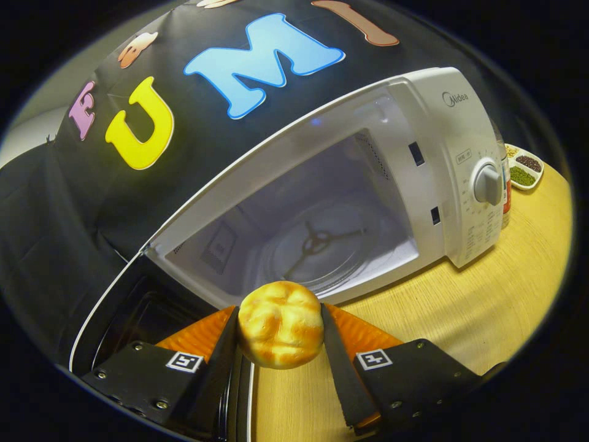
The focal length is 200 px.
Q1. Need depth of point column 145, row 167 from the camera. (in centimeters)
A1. 49.7

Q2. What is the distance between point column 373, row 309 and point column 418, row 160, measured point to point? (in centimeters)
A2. 19.6

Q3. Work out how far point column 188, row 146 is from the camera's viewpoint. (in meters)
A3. 0.477

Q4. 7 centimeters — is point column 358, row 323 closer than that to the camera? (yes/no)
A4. no

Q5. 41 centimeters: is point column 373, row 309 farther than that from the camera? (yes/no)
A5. no

